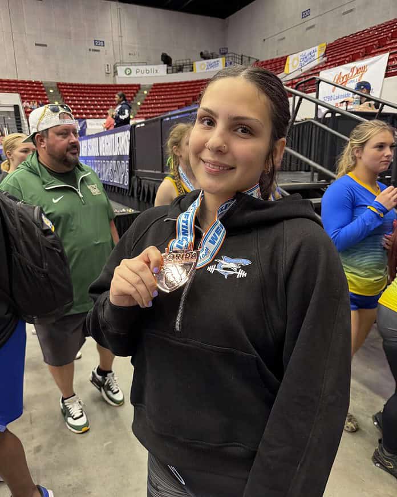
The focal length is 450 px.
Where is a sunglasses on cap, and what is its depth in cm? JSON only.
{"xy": [55, 110], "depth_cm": 167.6}
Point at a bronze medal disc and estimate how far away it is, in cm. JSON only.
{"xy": [176, 269], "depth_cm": 79.0}
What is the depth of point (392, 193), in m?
1.57
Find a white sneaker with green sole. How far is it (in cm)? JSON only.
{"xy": [75, 415], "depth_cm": 173.7}
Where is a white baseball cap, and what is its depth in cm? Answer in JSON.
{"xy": [49, 118], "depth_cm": 165.6}
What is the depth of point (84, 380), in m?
2.07
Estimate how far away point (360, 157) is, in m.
1.66
